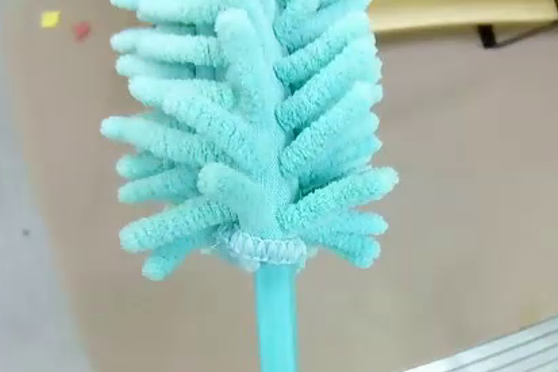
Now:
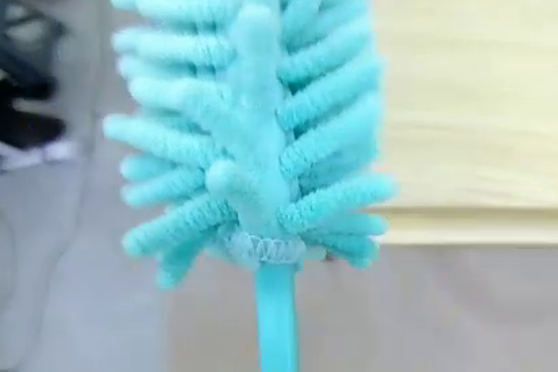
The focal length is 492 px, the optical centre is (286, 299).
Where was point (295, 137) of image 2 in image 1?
moved
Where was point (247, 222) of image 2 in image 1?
moved
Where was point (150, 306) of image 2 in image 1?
[27, 229]
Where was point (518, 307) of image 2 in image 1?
[383, 108]
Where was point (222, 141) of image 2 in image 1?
moved
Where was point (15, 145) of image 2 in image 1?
out of view
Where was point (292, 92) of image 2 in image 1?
moved
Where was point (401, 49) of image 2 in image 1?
out of view
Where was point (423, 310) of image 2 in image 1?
hidden
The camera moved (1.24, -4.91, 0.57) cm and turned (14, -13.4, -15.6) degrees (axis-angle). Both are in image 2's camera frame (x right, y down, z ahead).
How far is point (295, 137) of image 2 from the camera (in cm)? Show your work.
In image 1: it moved, so can't triangulate
Estimated depth ≈ 10.6 cm
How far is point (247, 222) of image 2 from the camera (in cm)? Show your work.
In image 1: it moved, so can't triangulate
Estimated depth ≈ 10.6 cm
